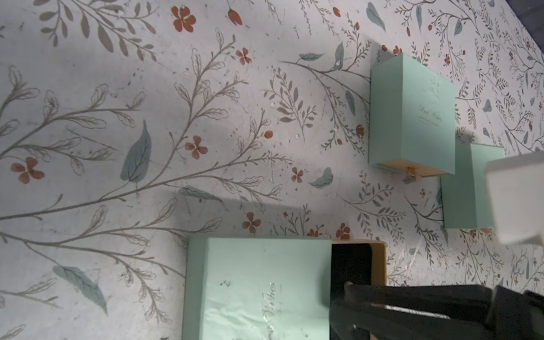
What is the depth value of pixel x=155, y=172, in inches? ~6.7 in
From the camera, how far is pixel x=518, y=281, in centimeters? ~43.6 cm
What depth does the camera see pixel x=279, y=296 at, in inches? ~6.2 in
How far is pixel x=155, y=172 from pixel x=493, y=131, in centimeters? ~48.9 cm
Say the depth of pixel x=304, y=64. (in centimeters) ~24.4 cm
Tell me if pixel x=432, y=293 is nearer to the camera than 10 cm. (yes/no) No
